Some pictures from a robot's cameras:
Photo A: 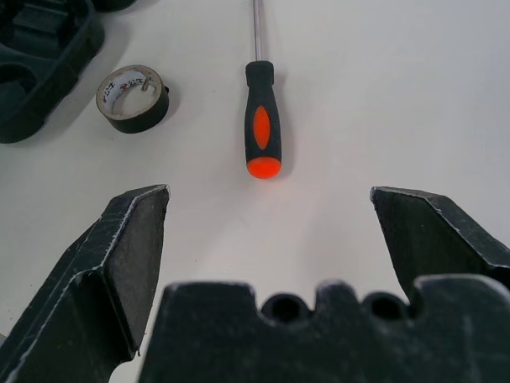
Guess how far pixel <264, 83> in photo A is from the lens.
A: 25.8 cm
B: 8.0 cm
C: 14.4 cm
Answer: A
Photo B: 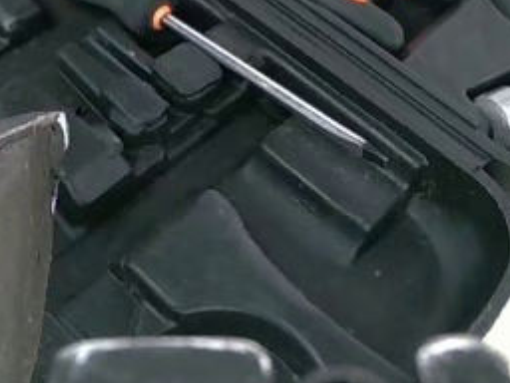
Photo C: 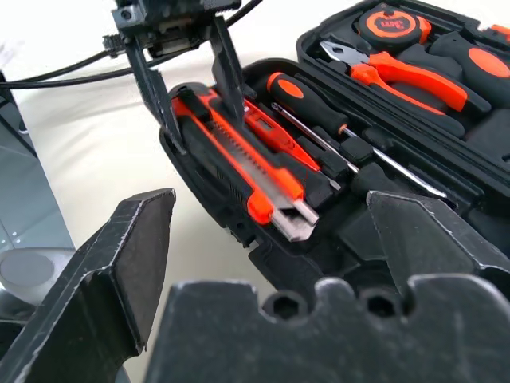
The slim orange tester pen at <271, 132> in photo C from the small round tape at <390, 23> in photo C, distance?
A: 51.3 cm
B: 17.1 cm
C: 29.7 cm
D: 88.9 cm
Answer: B
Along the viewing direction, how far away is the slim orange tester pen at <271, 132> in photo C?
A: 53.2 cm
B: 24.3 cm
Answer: B
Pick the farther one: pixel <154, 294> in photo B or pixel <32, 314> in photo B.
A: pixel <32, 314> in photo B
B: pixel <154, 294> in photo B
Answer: B
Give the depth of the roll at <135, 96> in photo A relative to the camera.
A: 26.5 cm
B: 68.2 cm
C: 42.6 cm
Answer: A
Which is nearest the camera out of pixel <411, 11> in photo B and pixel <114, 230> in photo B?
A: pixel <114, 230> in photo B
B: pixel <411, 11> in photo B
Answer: A
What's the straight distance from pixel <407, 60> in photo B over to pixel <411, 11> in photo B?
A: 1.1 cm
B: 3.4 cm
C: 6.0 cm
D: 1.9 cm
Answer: B
